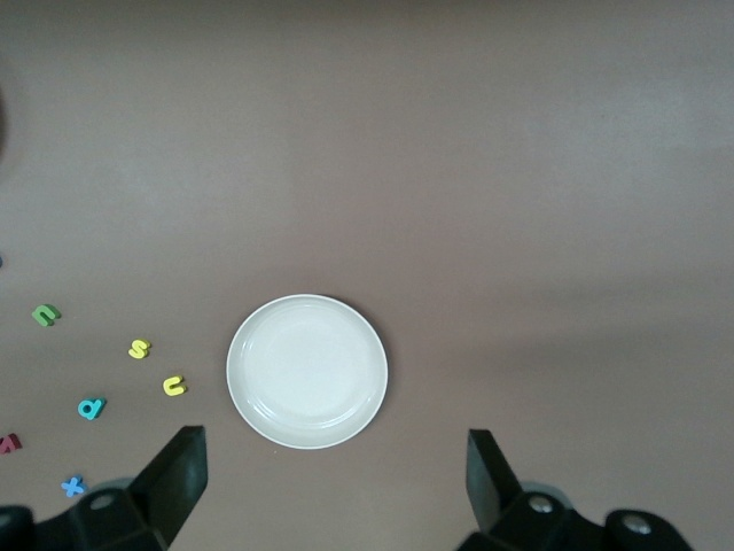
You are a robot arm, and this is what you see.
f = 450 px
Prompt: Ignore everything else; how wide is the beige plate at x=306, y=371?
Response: 199 mm

